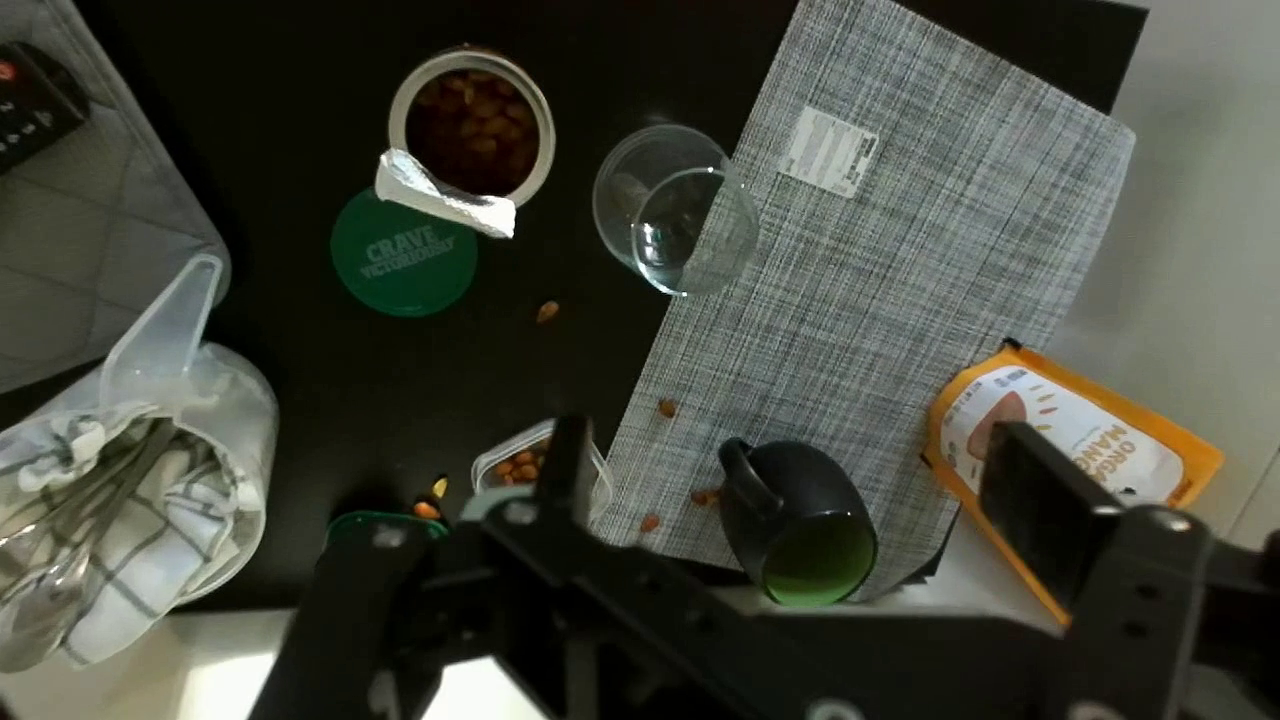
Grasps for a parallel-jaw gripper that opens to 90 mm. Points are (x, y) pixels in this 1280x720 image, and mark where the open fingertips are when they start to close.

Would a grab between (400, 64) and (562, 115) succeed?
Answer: Yes

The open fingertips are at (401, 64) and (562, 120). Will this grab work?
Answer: Yes

